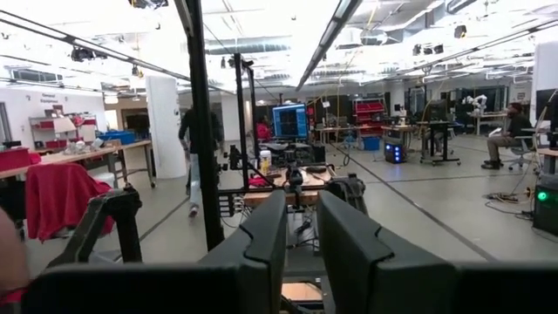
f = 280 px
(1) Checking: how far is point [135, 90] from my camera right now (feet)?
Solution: about 18.9ft
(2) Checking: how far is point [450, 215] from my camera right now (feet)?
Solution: about 11.5ft
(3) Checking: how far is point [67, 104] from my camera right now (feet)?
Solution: about 17.6ft
